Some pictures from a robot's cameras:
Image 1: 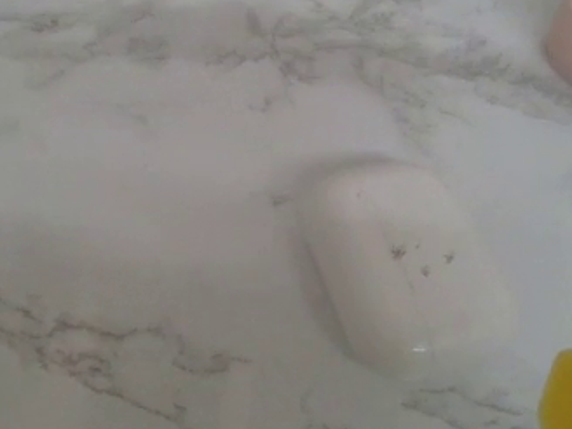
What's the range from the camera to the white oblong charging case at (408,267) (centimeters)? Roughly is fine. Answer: 18 cm
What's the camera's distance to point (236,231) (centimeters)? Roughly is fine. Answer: 20 cm
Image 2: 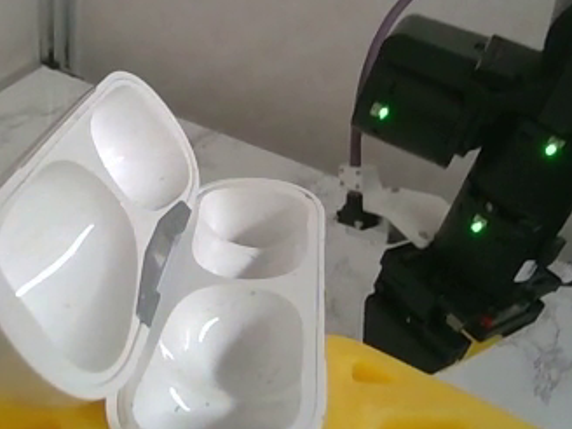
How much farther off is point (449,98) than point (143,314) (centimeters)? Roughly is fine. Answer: 28 cm
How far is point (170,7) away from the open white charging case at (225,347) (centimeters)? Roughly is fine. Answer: 74 cm
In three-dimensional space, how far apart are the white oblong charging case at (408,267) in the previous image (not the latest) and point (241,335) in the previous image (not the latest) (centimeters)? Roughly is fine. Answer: 5 cm
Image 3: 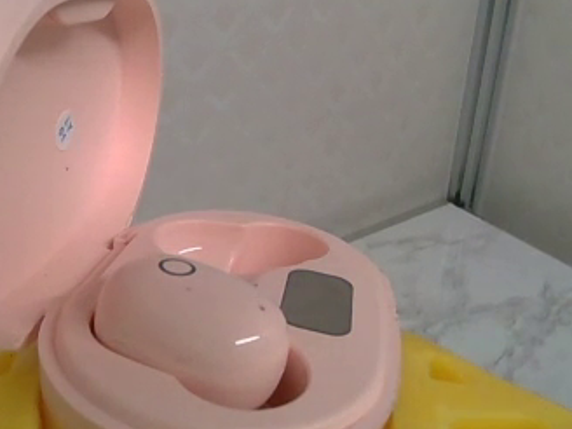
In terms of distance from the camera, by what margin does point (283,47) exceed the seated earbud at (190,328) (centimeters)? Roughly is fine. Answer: 64 cm
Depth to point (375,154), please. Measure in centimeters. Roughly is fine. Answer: 88 cm
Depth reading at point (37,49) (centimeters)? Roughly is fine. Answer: 8 cm
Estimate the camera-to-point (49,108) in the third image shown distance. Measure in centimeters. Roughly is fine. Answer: 8 cm
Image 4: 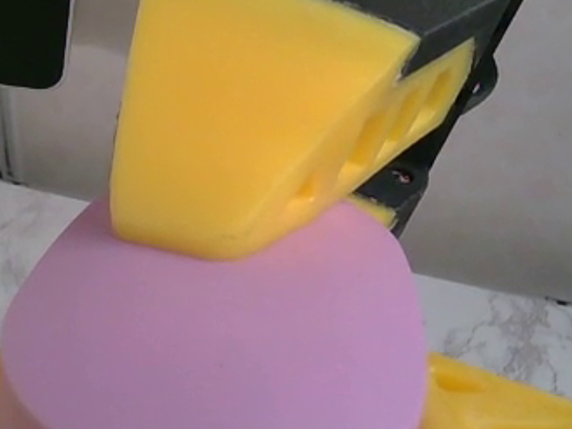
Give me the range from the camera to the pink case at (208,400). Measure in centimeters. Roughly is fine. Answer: 5 cm
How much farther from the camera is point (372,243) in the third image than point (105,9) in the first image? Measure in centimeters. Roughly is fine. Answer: 63 cm
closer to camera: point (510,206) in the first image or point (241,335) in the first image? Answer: Point (241,335) in the first image
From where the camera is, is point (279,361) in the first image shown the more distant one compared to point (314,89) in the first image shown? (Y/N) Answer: N
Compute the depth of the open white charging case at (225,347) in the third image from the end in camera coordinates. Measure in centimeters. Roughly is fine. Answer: 8 cm
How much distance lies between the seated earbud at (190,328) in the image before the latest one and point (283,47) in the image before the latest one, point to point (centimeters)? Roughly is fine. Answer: 66 cm
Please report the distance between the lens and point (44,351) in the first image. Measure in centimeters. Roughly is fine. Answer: 17 cm
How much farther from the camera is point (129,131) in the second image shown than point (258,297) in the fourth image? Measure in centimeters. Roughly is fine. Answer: 3 cm
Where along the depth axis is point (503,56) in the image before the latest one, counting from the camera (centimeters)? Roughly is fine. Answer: 90 cm
